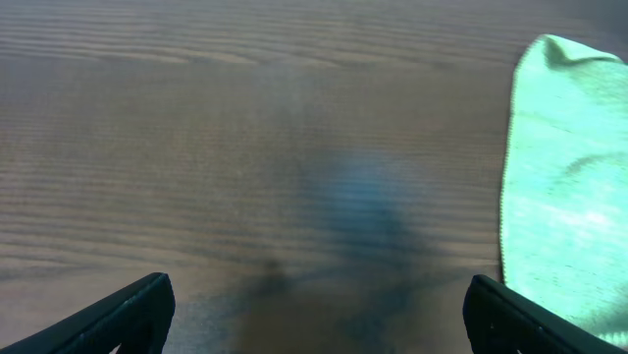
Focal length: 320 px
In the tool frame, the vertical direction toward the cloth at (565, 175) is down.
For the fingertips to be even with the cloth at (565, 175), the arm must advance 139 mm.
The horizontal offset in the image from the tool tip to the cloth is 184 mm to the right.
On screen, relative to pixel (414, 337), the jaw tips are higher.
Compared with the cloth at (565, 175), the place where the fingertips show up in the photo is lower.
